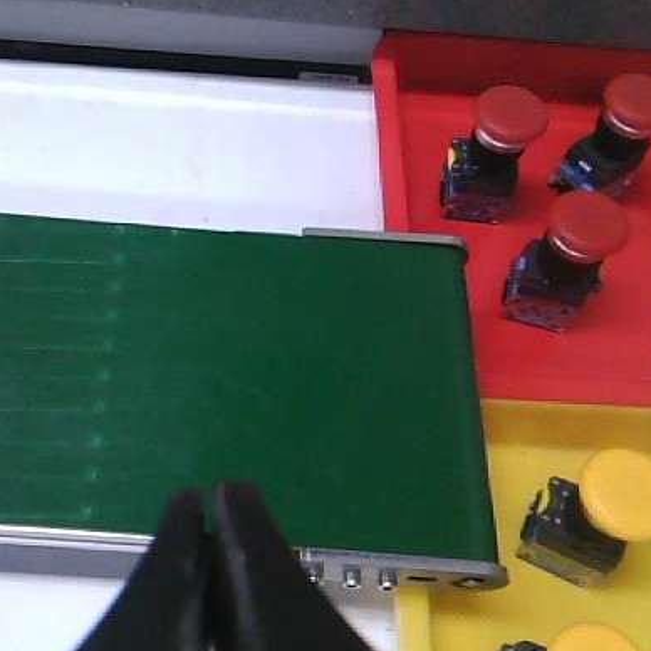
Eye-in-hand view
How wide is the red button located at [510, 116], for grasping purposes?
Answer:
4 cm
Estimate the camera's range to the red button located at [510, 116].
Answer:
42 cm
